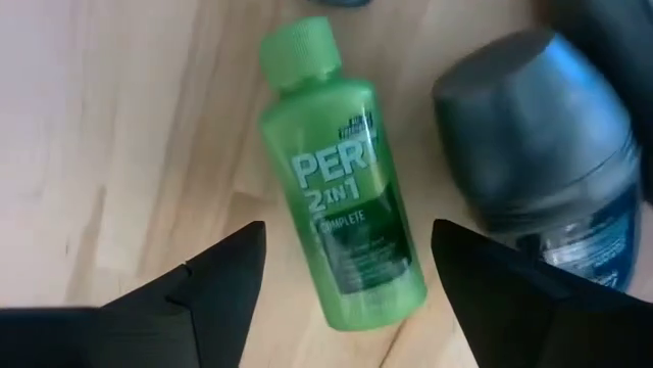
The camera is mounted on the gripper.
To pick up the green bottle seen at <342, 205>, how wide is it across? Use cm. Roughly is fine. Just the number.
3
How long would the green bottle seen at <342, 205> be if I held it up to a ruler? Use cm. Roughly is fine. Just the number.
9
Depth to the grey oval bottle seen at <536, 153>, please. Use cm. Roughly is fine. Just the number.
8
What distance separates the green bottle seen at <342, 205> from the grey oval bottle seen at <536, 153>? Use cm. Roughly is fine. Just the number.
5
